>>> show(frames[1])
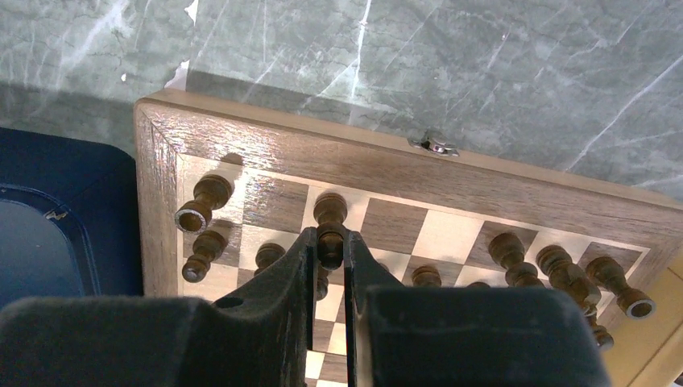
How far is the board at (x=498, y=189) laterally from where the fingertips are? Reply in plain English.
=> Measured left/right from the fingertips, the board at (x=498, y=189) sits 81 millimeters right.
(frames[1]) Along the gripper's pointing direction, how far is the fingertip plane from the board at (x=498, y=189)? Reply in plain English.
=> Projected onto the approach axis, the distance from the fingertips to the board at (x=498, y=189) comes to 31 millimeters.
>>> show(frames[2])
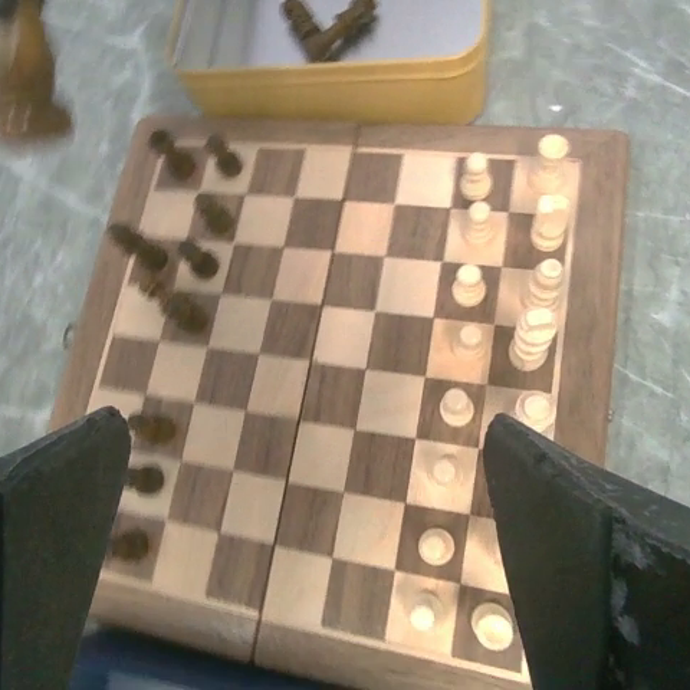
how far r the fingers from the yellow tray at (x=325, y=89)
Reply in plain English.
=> From the fingertips, the distance to the yellow tray at (x=325, y=89) comes to 255 millimeters.
